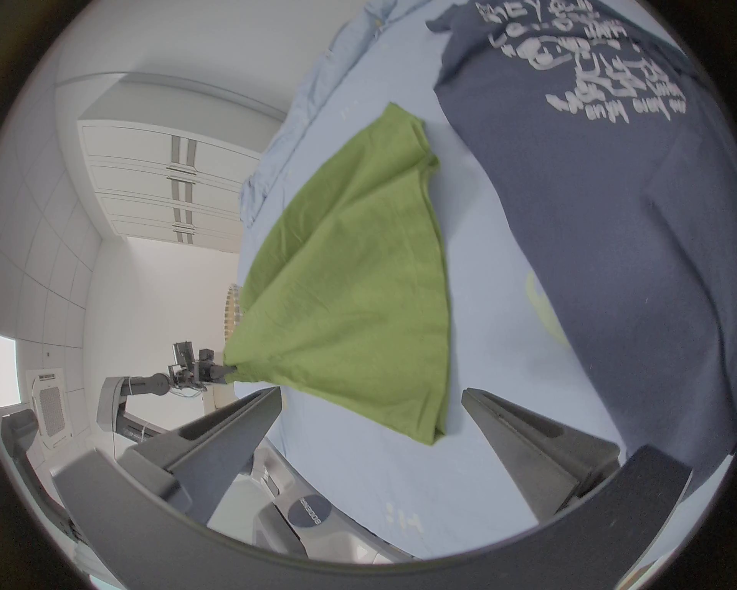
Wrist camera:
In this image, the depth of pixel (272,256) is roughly 29.2 centimetres.
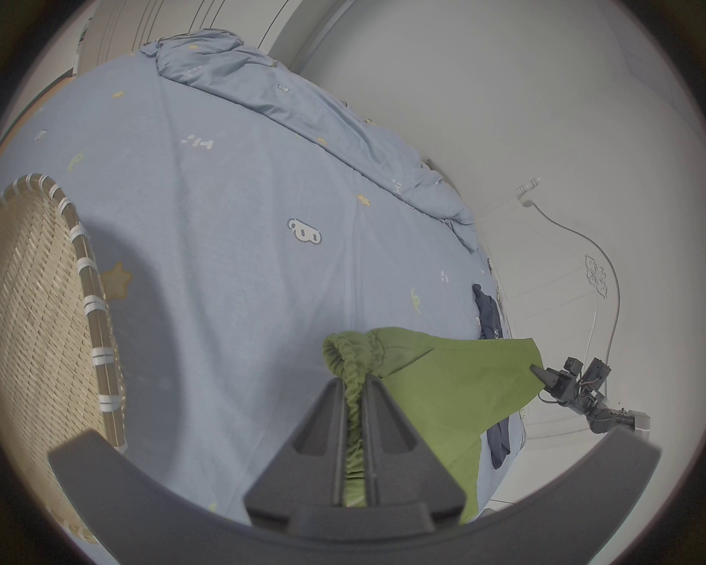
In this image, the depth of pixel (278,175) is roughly 27.0 centimetres.
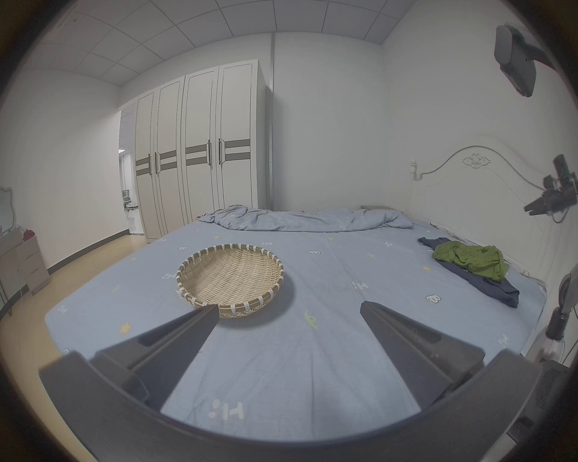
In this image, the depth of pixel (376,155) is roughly 171.3 centimetres.
